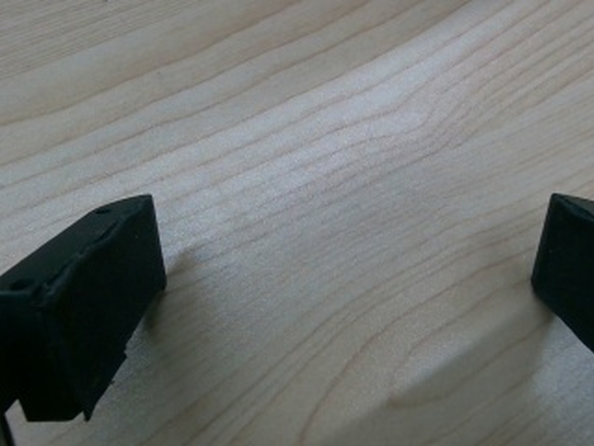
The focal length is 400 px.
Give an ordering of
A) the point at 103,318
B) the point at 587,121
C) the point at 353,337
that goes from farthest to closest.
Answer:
the point at 587,121 → the point at 353,337 → the point at 103,318

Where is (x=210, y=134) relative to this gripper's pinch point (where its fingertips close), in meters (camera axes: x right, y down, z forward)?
(-0.041, -0.027, 0.003)

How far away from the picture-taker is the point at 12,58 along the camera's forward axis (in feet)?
0.419

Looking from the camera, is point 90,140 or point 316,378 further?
point 90,140

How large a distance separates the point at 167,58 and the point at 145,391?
94mm

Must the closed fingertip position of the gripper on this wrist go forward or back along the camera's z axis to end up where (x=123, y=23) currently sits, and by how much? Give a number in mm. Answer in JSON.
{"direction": "forward", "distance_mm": 21}

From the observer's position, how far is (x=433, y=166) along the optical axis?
0.351 feet

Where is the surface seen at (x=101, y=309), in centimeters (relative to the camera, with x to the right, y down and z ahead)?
(-3.2, 1.4, 6.8)

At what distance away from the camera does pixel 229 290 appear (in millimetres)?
96

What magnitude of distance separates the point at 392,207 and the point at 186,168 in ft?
0.182

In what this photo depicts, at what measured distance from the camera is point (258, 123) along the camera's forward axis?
115mm

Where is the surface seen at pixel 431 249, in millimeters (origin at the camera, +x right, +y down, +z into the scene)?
(33, 7, 98)

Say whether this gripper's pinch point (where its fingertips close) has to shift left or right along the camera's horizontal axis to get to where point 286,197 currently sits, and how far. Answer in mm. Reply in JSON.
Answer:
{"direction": "left", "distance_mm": 19}

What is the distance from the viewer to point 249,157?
0.362 ft

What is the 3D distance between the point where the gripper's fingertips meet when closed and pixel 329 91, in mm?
42

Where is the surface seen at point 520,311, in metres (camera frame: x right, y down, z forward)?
(0.052, 0.021, 0.091)

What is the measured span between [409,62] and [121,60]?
0.289 feet

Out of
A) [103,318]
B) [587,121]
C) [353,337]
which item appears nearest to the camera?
[103,318]

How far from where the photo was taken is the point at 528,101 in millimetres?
114

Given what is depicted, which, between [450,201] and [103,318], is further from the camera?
[450,201]

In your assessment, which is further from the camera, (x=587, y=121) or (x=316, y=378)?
(x=587, y=121)

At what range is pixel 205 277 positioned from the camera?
98 millimetres

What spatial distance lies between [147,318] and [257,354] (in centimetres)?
2.7

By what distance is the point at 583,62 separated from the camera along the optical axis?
0.120 m

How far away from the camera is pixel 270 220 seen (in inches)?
4.05

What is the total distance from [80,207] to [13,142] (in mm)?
30
